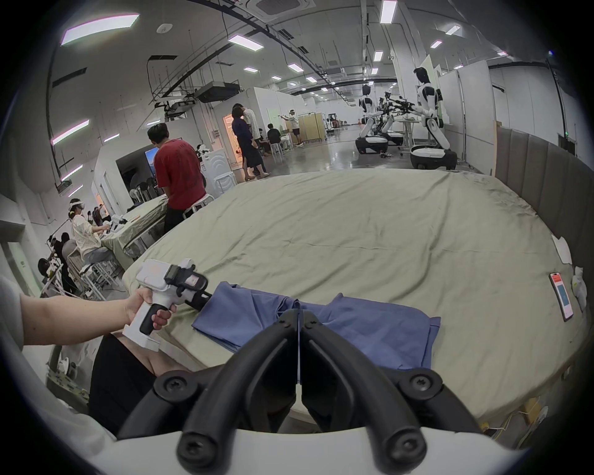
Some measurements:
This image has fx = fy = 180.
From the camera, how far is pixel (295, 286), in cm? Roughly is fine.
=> approx. 37 centimeters
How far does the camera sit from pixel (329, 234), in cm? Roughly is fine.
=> approx. 51 centimeters
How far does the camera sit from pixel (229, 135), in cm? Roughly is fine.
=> approx. 690 centimeters
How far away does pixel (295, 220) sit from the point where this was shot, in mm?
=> approx. 617 millimeters
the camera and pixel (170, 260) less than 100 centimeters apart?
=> yes
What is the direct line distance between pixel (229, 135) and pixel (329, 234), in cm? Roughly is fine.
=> approx. 857 centimeters
